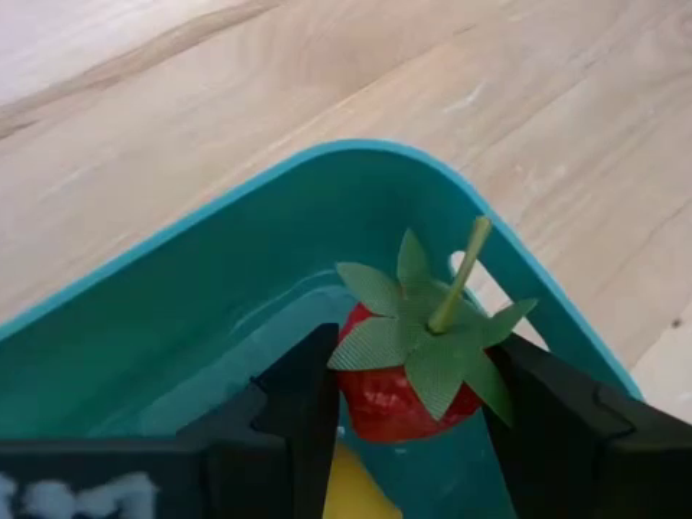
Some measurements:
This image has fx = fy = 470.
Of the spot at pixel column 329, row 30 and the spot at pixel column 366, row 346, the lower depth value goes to the spot at pixel column 366, row 346.
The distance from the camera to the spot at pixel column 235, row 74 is 0.167 meters.
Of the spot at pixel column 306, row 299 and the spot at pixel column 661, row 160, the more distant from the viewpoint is the spot at pixel column 661, row 160.
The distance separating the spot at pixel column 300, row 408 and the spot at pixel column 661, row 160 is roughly 0.197 meters.
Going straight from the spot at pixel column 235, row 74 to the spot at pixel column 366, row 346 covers 0.124 meters.
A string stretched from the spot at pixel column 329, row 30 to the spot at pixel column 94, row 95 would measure 0.087 meters.
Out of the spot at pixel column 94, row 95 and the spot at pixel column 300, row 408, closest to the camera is the spot at pixel column 300, row 408.
